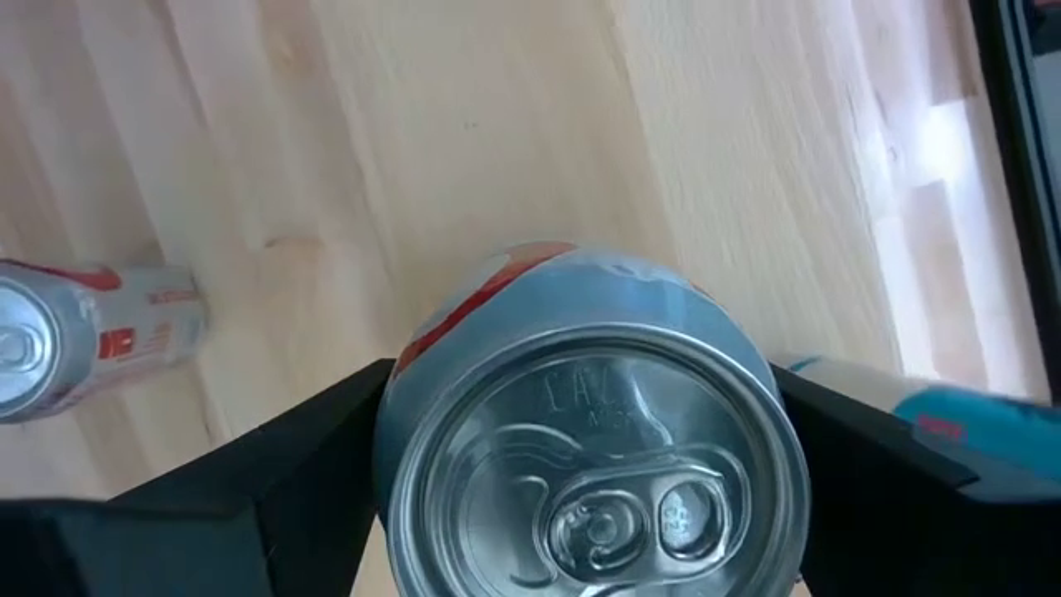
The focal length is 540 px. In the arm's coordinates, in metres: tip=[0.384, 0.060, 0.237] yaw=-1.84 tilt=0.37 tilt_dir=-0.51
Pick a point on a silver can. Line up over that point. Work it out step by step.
Silver can: at (591, 466)
Spot straight below the gripper: (582, 391)
Gap right in the picture ~ -0.006 m
Gap up in the picture ~ -0.005 m
Picture right, in the arm's axes = (cos(yaw), sin(yaw)) = (cos(-1.84), sin(-1.84)) = (-0.266, -0.964)
Picture up, in the arm's axes = (-sin(yaw), cos(yaw)) = (0.964, -0.266)
Move = gap right * picture right + gap up * picture up = -0.006 * (-0.266, -0.964) + (-0.005) * (0.964, -0.266) = (-0.003, 0.007) m
Goal = tip + move = (0.384, 0.060) + (-0.003, 0.007) = (0.381, 0.067) m
Length of the move = sqrt((-0.003)**2 + 0.007**2) = 0.008 m
Lined up before the move (within 0.02 m)? 0.008 < 0.02, so yes
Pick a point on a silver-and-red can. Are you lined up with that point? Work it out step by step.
Silver-and-red can: at (101, 324)
Spot straight below the gripper: (582, 391)
Gap right in the picture ~ -0.173 m
Gap up in the picture ~ 0.007 m
Picture right, in the arm's axes = (cos(yaw), sin(yaw)) = (cos(-1.84), sin(-1.84)) = (-0.266, -0.964)
Picture up, in the arm's axes = (-sin(yaw), cos(yaw)) = (0.964, -0.266)
Move = gap right * picture right + gap up * picture up = -0.173 * (-0.266, -0.964) + 0.007 * (0.964, -0.266) = (0.053, 0.165) m
Goal = tip + move = (0.384, 0.060) + (0.053, 0.165) = (0.437, 0.225) m
Length of the move = sqrt(0.053**2 + 0.165**2) = 0.173 m
Lined up (within 0.02 m)? 0.173 >= 0.02, so no
